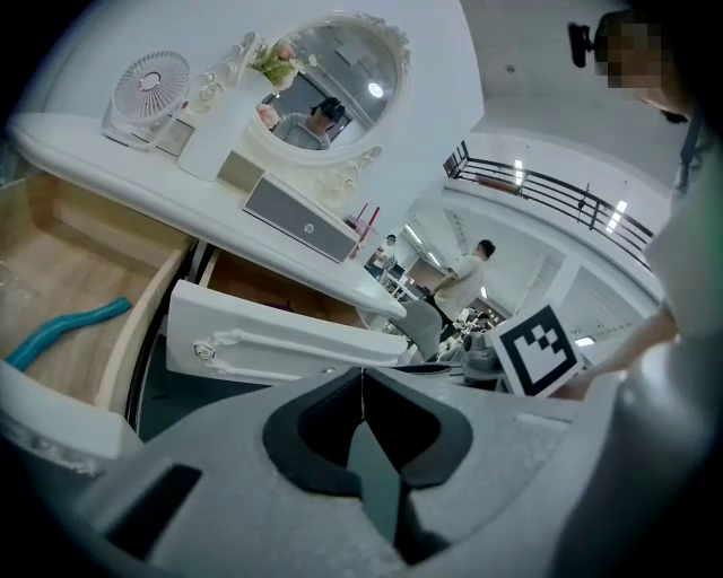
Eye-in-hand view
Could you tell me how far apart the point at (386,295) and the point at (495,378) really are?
41.0 centimetres

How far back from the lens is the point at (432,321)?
107.9 centimetres

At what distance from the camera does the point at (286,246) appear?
25.9 centimetres

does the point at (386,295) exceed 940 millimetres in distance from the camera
no

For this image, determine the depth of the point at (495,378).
9.0 centimetres

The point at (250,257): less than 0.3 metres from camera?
yes

